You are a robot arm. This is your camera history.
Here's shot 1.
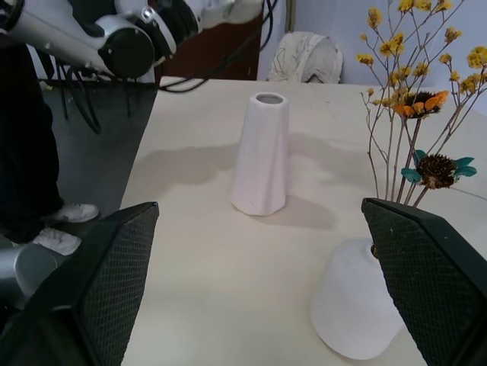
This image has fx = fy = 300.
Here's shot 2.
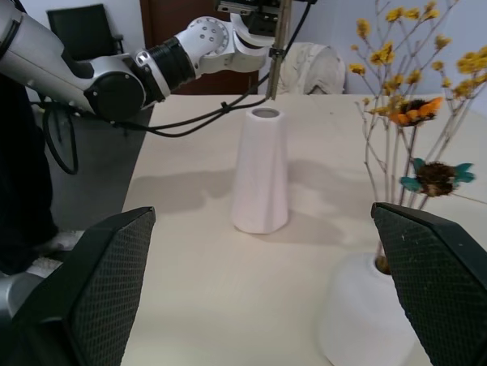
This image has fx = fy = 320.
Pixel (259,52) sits 39 cm from the camera.
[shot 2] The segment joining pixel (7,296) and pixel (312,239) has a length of 39 cm.
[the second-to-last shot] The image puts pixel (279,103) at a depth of 31 cm.
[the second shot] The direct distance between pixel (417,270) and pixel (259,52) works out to 36 cm.
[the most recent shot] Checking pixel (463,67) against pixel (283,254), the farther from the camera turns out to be pixel (283,254).
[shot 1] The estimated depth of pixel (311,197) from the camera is 44 cm.
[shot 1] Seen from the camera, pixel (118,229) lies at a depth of 7 cm.
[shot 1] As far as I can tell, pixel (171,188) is 44 cm from the camera.
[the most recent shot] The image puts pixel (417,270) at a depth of 8 cm.
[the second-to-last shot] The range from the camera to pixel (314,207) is 42 cm.
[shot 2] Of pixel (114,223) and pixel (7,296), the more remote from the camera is pixel (7,296).
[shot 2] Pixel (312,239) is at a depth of 41 cm.
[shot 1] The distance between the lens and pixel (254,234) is 38 cm.
